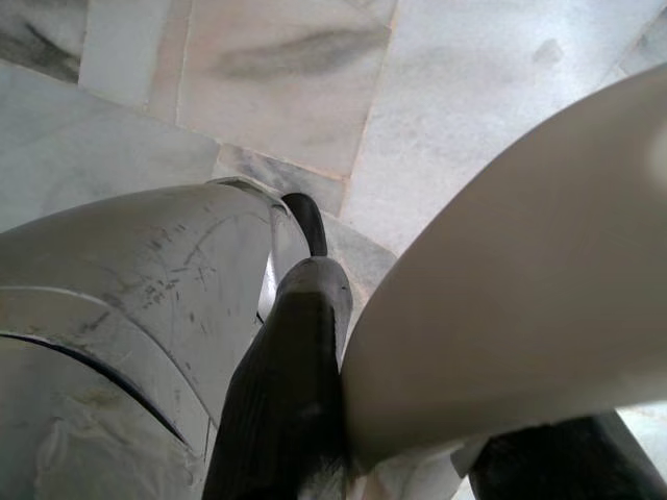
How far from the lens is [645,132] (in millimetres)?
61

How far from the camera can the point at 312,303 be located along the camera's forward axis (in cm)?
7.7

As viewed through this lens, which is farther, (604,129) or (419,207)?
(419,207)

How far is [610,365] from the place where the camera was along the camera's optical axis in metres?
0.06

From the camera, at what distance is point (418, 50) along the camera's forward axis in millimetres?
557

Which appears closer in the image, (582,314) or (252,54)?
(582,314)

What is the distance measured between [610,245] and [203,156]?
2.038ft

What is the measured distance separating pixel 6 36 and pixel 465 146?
697mm

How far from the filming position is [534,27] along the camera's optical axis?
0.54 meters

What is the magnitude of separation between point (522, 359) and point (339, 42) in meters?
0.58

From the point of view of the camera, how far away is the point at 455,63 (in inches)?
21.86

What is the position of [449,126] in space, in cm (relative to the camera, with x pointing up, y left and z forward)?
(16.0, -16.1, 57.1)

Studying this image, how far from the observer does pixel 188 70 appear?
0.60m

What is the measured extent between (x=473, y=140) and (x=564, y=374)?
55.8cm

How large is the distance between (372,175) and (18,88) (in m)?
0.56

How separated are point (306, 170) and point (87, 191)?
354 millimetres

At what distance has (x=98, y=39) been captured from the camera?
2.003ft

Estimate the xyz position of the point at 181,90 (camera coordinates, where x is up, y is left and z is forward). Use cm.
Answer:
(22.4, 22.1, 60.9)

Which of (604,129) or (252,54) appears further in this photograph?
(252,54)

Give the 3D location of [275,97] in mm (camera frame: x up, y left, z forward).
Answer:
(208, 81, 594)

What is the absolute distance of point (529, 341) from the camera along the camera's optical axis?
0.206 feet
